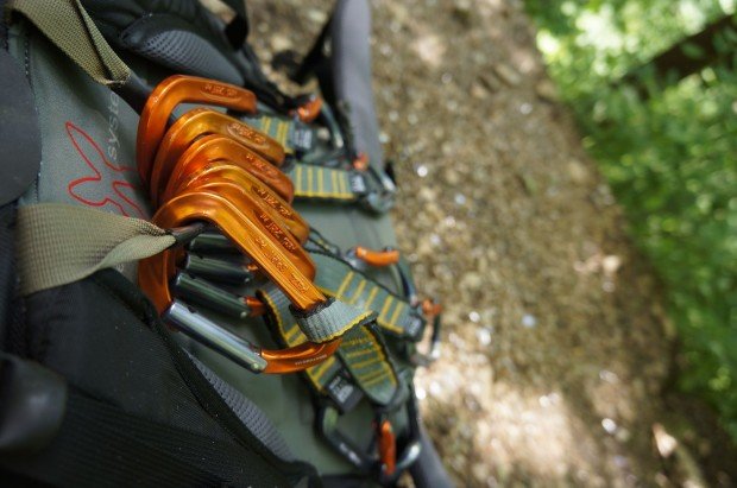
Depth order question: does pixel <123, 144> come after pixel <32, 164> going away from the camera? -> Yes.
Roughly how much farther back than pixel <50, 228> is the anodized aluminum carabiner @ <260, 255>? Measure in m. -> 0.055m.
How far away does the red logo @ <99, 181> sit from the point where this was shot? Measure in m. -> 0.358m.
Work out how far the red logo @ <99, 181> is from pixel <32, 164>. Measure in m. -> 0.047m.
